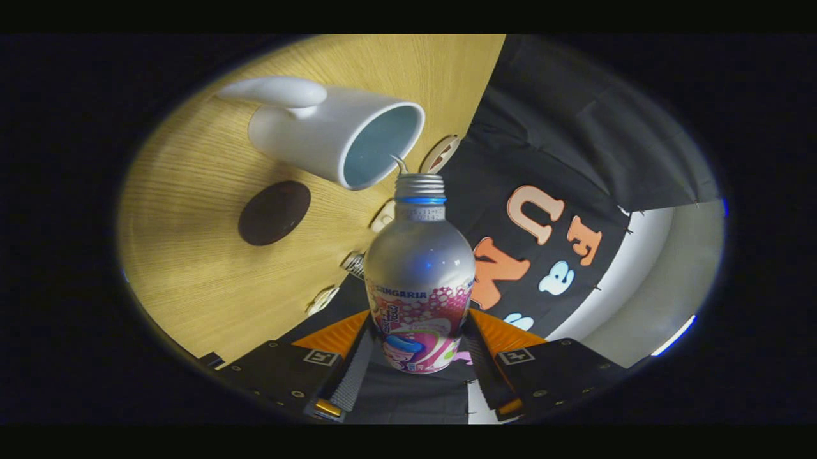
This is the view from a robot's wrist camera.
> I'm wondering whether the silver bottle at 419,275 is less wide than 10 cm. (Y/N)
Y
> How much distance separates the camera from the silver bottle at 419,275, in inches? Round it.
Around 4 in
